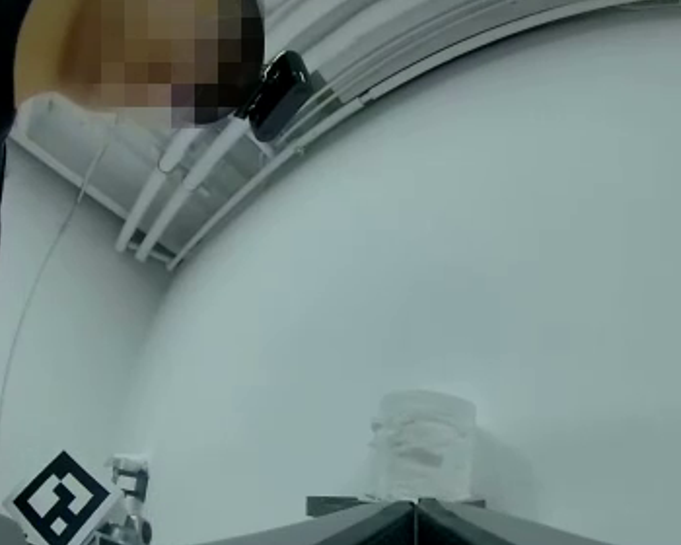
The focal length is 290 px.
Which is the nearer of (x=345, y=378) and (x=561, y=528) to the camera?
(x=561, y=528)

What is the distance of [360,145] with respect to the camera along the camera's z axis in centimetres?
115.1

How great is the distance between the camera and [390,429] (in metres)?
0.231

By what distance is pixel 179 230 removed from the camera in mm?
2418

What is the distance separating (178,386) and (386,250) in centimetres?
91.3

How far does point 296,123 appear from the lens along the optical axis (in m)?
1.575

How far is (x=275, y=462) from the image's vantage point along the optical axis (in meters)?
0.447

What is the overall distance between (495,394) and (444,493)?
138 millimetres

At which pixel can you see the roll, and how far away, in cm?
(427,436), 21.1 cm

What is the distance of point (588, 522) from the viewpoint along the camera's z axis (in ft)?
0.436

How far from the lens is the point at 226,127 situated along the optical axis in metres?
1.554

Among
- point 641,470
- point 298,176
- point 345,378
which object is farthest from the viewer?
point 298,176

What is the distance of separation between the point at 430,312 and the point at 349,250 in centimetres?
31.4

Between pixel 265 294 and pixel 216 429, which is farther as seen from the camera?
pixel 265 294

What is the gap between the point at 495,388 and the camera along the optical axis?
0.280m

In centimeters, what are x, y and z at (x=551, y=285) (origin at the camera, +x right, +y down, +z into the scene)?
(26.0, 0.3, 31.1)

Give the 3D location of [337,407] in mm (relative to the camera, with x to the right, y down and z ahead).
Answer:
(-11, 205, 424)

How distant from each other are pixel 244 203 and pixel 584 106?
1.863m
